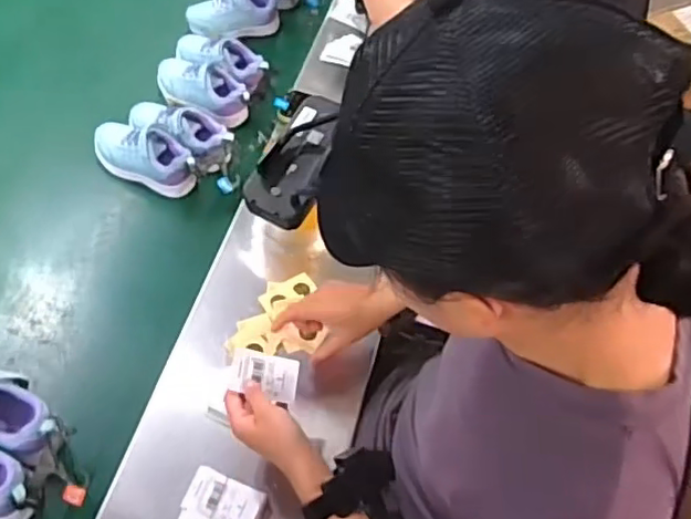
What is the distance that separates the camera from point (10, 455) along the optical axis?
2.204 ft

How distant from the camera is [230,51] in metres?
1.095

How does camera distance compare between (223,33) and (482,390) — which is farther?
(223,33)

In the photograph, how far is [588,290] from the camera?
37.8cm

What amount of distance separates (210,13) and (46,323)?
0.620m

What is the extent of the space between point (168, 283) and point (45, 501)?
1.044 feet

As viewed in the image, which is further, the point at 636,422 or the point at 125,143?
the point at 125,143

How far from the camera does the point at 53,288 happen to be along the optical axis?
84.8 centimetres

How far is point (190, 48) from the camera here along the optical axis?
44.20 inches

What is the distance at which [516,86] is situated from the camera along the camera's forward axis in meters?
0.329

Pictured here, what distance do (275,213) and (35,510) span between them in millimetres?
456

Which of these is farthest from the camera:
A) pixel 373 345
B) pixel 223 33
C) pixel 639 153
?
pixel 223 33

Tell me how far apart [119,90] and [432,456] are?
2.649ft

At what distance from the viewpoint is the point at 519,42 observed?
321 mm

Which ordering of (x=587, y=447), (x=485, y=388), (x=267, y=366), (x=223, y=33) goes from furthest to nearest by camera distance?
(x=223, y=33) > (x=267, y=366) > (x=485, y=388) > (x=587, y=447)

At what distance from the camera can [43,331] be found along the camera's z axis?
812mm

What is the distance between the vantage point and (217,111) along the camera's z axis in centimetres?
103.7

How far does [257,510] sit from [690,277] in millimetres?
493

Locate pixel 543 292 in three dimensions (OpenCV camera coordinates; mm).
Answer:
(105, 19, 387)

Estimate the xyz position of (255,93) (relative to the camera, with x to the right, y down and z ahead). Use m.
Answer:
(-0.141, -0.256, 1.051)

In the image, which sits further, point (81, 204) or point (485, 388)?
point (81, 204)

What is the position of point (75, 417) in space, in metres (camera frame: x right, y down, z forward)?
(-0.318, 0.187, 0.755)

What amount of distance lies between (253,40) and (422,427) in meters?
0.804
